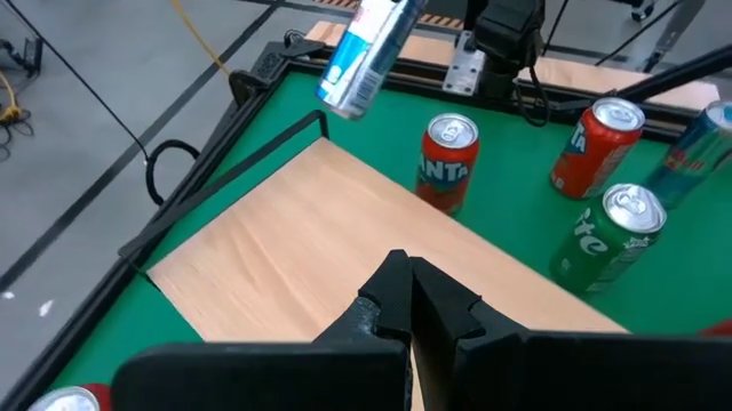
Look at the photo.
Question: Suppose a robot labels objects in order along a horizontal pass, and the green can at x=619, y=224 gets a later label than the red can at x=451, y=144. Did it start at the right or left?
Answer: left

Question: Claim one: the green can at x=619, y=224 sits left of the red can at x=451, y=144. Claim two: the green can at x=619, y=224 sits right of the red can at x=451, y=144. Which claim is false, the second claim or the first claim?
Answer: the first claim

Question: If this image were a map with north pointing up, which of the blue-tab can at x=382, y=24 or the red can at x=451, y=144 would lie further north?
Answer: the blue-tab can

